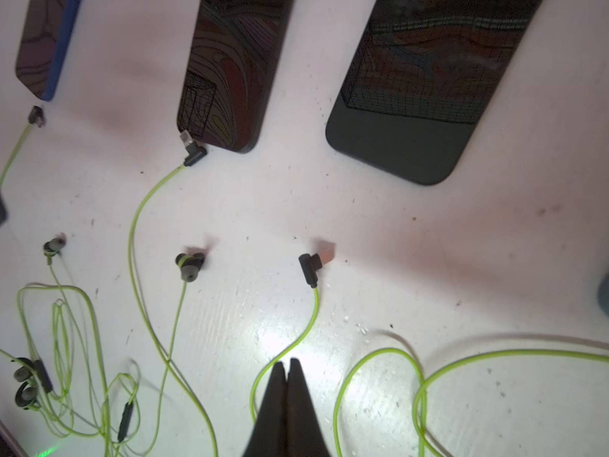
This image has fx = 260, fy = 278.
Input: the point at (321,68) further than 8.7 inches from cam
Reply YES or NO.
Output: NO.
Input: Checking: how far is the point at (416,345) from my camera right now? Tell me briefly.
Output: About 5.8 inches from the camera.
Input: Distance of the point at (402,197) from camera < 3 inches? Reply YES or NO.
Output: NO.
Input: Estimate the distance from the camera to the point at (177,282). Answer in a sentence.
Output: The depth is 8.0 inches.
Input: Say how far the point at (177,282) is from the point at (402,197). Tell me briefly.
Output: roughly 7.0 inches
Input: In the actual world, the point at (416,345) is how far from the point at (222,32)? Tell me briefly.
Output: Approximately 8.9 inches.
